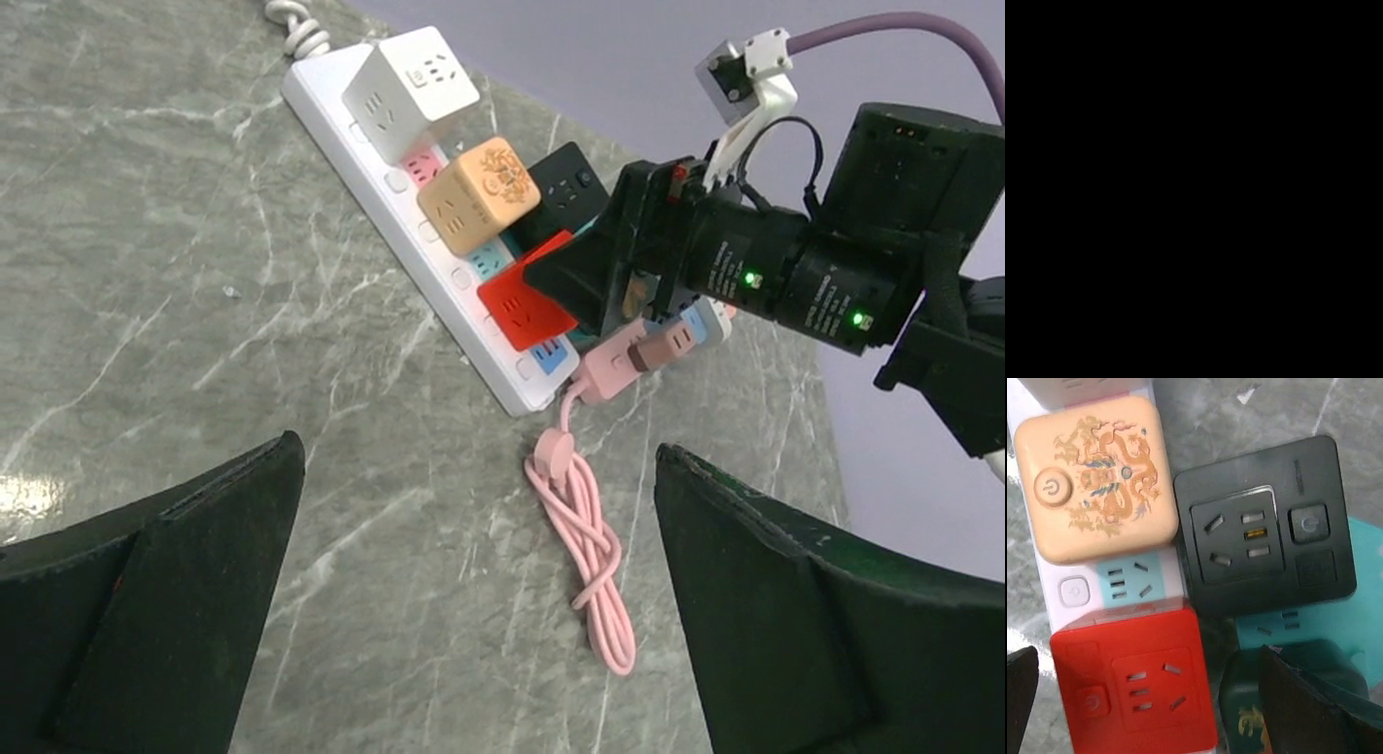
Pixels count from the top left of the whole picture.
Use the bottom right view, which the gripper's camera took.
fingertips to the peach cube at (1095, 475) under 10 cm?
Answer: Yes.
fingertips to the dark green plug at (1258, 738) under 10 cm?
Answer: Yes.
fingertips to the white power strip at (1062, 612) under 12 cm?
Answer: Yes.
